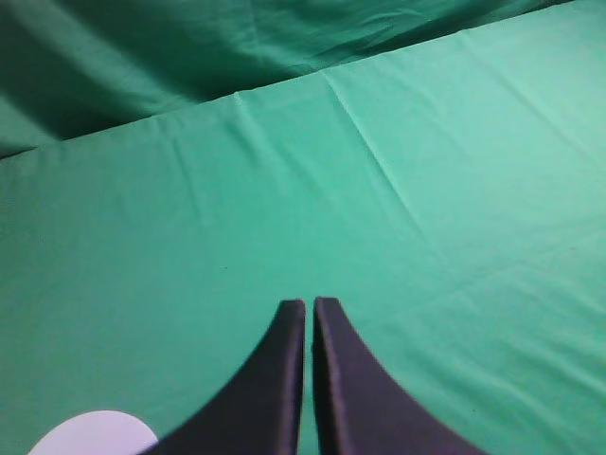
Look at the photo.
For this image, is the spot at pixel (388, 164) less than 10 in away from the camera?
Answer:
No
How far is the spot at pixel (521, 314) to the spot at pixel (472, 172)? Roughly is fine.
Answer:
The spot at pixel (521, 314) and the spot at pixel (472, 172) are 7 in apart.
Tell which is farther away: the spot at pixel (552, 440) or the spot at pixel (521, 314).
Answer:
From the camera's viewpoint, the farther of the spot at pixel (552, 440) and the spot at pixel (521, 314) is the spot at pixel (521, 314).
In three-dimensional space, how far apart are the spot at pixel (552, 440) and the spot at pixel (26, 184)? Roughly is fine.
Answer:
The estimated distance from the spot at pixel (26, 184) to the spot at pixel (552, 440) is 24 in.
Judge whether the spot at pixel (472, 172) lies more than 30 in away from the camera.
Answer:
No
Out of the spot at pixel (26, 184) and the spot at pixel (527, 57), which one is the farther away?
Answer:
Between the spot at pixel (527, 57) and the spot at pixel (26, 184), the one that lies farther from the camera is the spot at pixel (527, 57).
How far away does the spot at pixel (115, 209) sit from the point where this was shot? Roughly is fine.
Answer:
Looking through the camera, the spot at pixel (115, 209) is about 21 in away.
